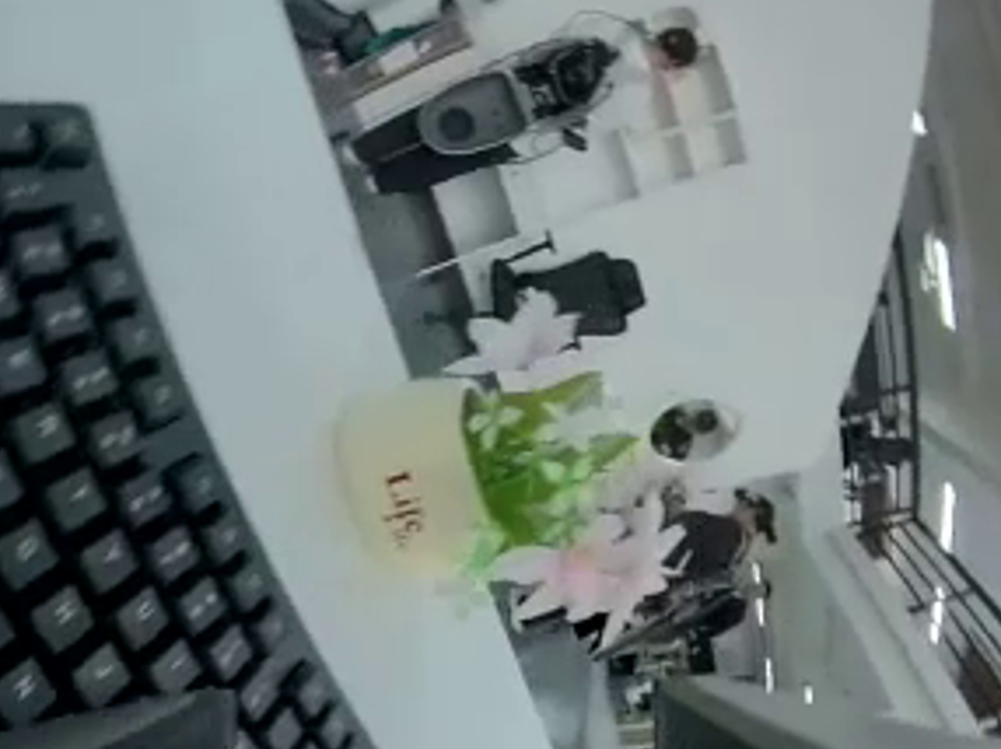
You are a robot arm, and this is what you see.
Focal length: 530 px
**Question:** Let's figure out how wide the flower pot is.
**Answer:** Around 7.2 cm, I'd say.

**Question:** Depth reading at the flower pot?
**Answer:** The camera is 29.0 cm from the flower pot.

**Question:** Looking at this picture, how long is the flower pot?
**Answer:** Somewhere around 11.1 cm.

